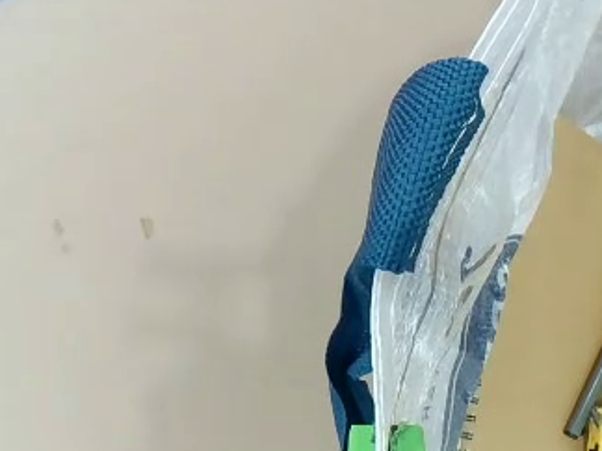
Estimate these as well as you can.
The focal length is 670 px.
Give the depth of the brown spiral notebook @ (x=536, y=355) relative to the camera. 33.5 cm
From where this photo was taken, how far away is pixel (x=71, y=283)? 40.3 cm
Would you say pixel (x=261, y=145) sits under 20 cm away from the camera? no
Tell me the distance from the viewpoint to pixel (x=249, y=366). 39.0 cm
